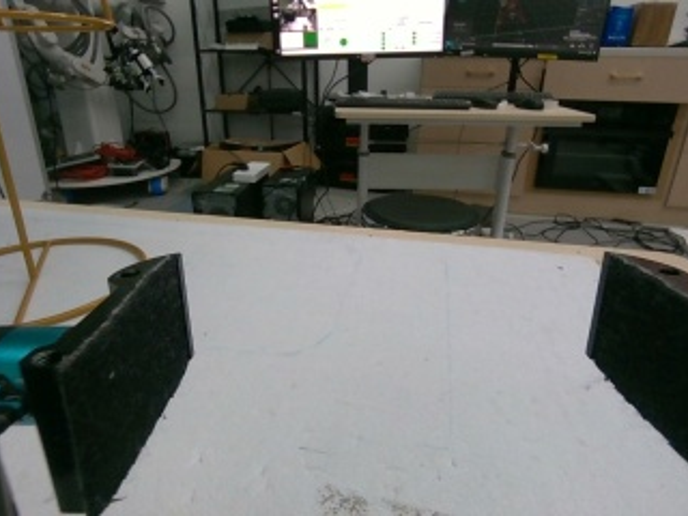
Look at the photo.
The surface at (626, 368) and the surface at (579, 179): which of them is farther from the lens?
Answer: surface at (579, 179)
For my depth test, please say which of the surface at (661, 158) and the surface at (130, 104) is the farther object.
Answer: surface at (130, 104)
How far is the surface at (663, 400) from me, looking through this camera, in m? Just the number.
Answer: 0.08
